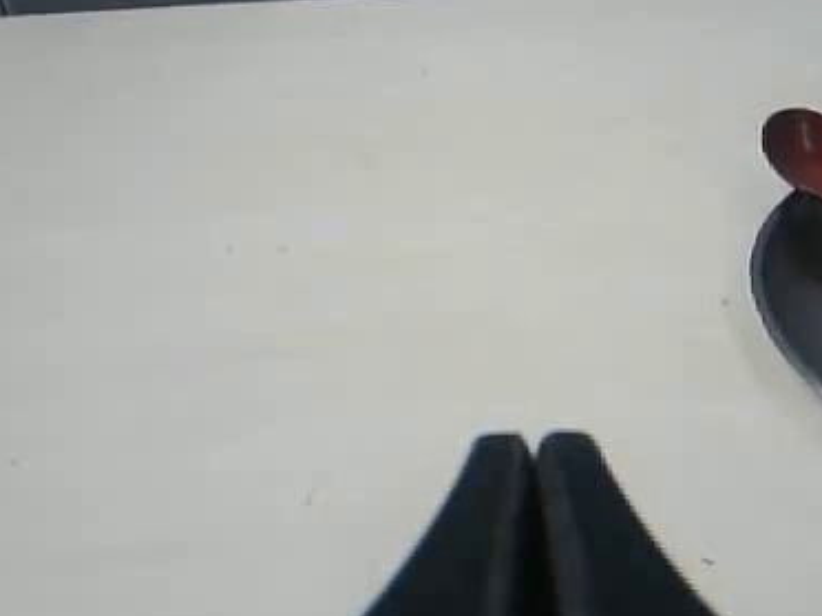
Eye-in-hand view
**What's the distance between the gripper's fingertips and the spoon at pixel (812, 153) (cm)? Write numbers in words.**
Thirty-five centimetres

